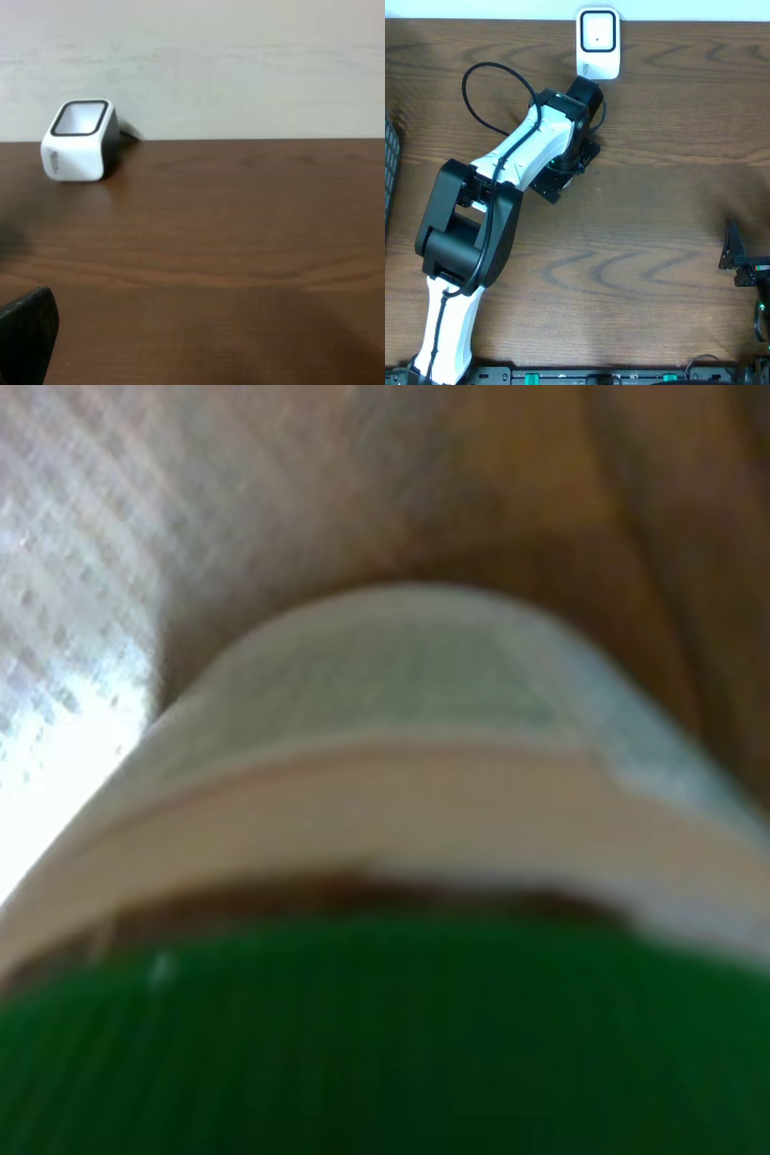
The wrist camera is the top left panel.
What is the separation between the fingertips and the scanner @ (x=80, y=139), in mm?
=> 430 millimeters
